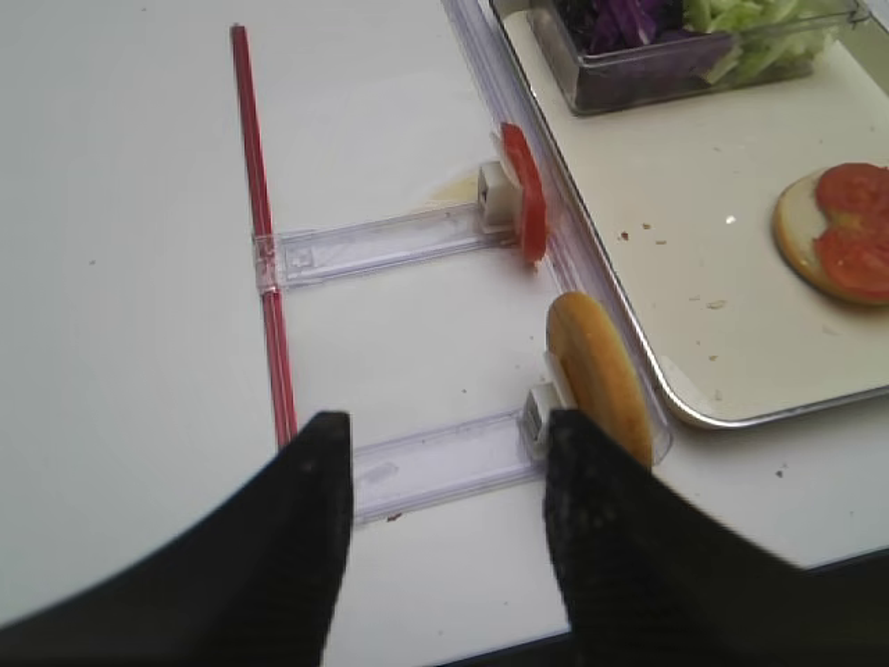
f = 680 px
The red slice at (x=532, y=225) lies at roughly 35.5 centimetres from the camera.
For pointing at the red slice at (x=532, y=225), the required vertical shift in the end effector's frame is down.
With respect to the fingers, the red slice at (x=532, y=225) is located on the right.
